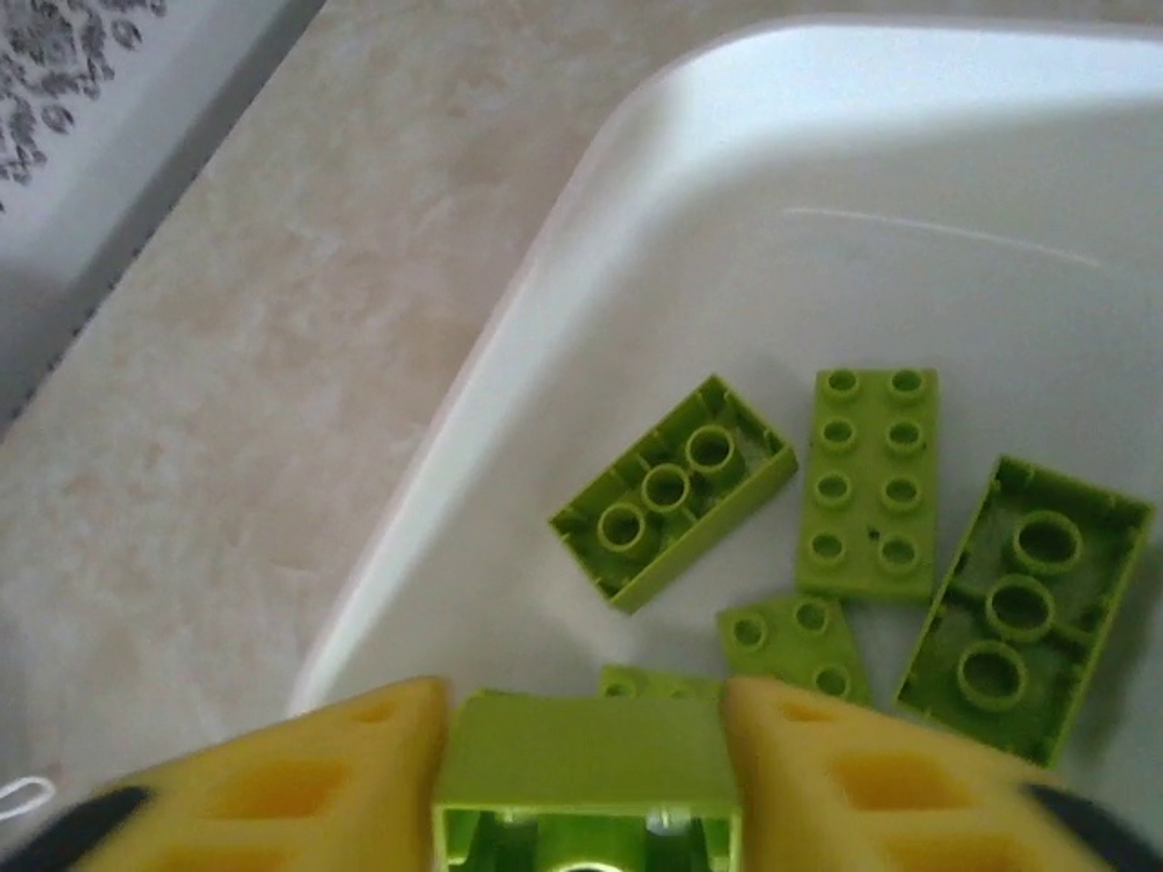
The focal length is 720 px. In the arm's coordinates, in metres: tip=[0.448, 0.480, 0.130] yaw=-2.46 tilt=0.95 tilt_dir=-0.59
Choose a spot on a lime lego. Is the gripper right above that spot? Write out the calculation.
Lime lego: pixel (586, 749)
Where the gripper would land: (586, 713)
Gap right in the image ≈ 0.004 m
Gap up in the image ≈ -0.005 m
Image right, in the arm's axes = (cos(yaw), sin(yaw)) = (cos(-2.46), sin(-2.46)) = (-0.777, -0.630)
Image up, in the arm's axes = (-sin(yaw), cos(yaw)) = (0.630, -0.777)
Move = gap right × image right + gap up × image up = 0.004 × (-0.777, -0.630) + (-0.005) × (0.630, -0.777) = (-0.006, 0.001) m
New position = tip + move = (0.448, 0.480) + (-0.006, 0.001) = (0.442, 0.481) m
Distance to move = √((-0.006)² + 0.001²) = 0.006 m
Lined up (within 0.02 m)? 0.006 < 0.02, so yes
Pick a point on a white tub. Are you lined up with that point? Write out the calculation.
White tub: pixel (945, 218)
Where the gripper would land: (586, 713)
Gap right in the image ≈ 0.075 m
Gap up in the image ≈ 0.136 m
Image right, in the arm's axes = (cos(yaw), sin(yaw)) = (cos(-2.46), sin(-2.46)) = (-0.777, -0.630)
Image up, in the arm's axes = (-sin(yaw), cos(yaw)) = (0.630, -0.777)
Move = gap right × image right + gap up × image up = 0.075 × (-0.777, -0.630) + 0.136 × (0.630, -0.777) = (0.027, -0.153) m
New position = tip + move = (0.448, 0.480) + (0.027, -0.153) = (0.475, 0.327) m
Distance to move = √(0.027² + (-0.153)²) = 0.155 m
Lined up (within 0.02 m)? 0.155 ≥ 0.02, so no
